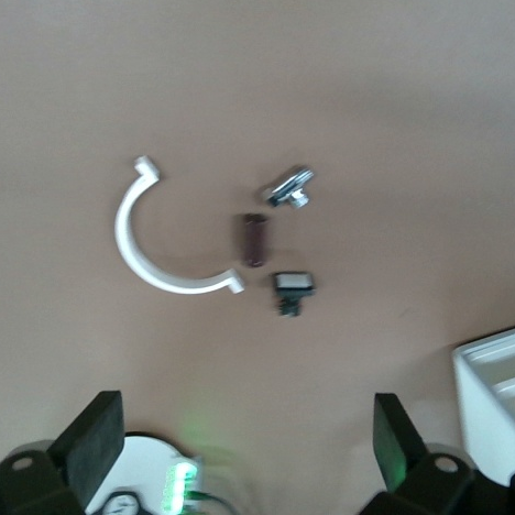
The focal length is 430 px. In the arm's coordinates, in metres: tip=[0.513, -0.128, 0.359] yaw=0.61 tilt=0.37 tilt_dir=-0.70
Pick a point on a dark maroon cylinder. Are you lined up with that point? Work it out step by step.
Dark maroon cylinder: at (255, 222)
Spot straight below the gripper: (232, 173)
Gap right in the image ≈ 0.024 m
Gap up in the image ≈ -0.055 m
Image right, in the arm's axes = (cos(yaw), sin(yaw)) = (cos(0.61), sin(0.61)) = (0.820, 0.573)
Image up, in the arm's axes = (-sin(yaw), cos(yaw)) = (-0.573, 0.820)
Move = gap right × image right + gap up × image up = 0.024 × (0.820, 0.573) + (-0.055) × (-0.573, 0.820) = (0.051, -0.031) m
Goal = tip + move = (0.513, -0.128) + (0.051, -0.031) = (0.564, -0.159) m
Distance to move = √(0.051² + (-0.031)²) = 0.060 m
Lined up (within 0.02 m)? 0.060 ≥ 0.02, so no
